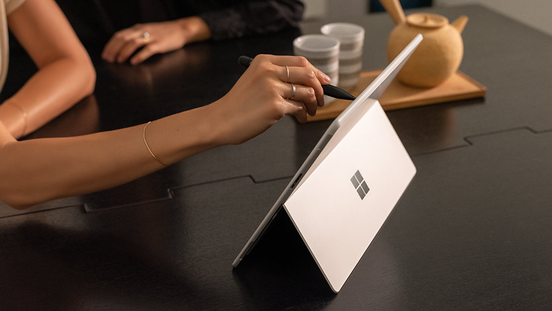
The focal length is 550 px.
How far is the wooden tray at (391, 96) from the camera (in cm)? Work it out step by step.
Endpoints: (307, 117), (486, 91)
Actual span ~ 40.1 cm
Apparent span = sqrt((486 - 307)**2 + (117 - 91)**2) = 181 px
Distance from the camera = focal length * actual span / apparent span = 550 * 40.1 / 181 = 121.9 cm
